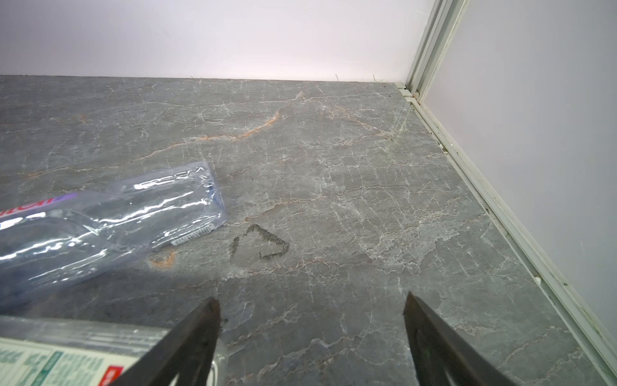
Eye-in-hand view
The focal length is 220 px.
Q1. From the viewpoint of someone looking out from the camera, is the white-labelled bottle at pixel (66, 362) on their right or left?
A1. Left

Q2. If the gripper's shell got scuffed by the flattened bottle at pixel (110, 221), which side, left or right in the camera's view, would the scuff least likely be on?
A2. Right

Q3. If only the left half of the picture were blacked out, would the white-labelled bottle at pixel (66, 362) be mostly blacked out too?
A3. Yes

